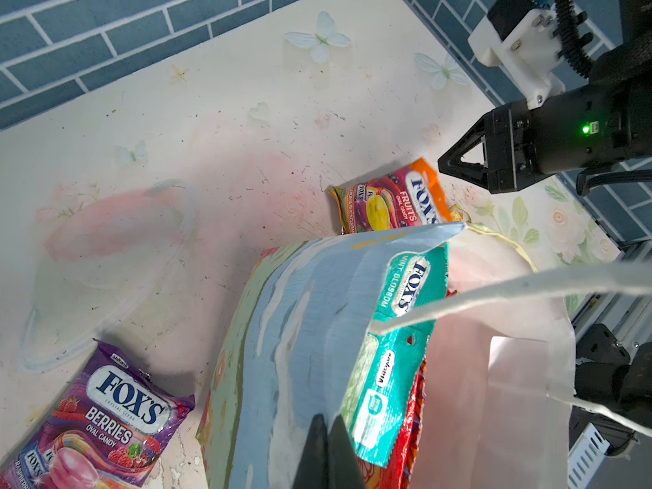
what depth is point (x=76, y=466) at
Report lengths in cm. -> 26.5 cm
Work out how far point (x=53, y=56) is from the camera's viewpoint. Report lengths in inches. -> 14.9 in
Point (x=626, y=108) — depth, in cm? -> 18.0 cm
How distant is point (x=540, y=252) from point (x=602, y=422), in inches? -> 9.7 in
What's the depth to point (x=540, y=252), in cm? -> 46.4 cm
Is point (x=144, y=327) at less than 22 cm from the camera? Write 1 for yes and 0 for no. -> 0
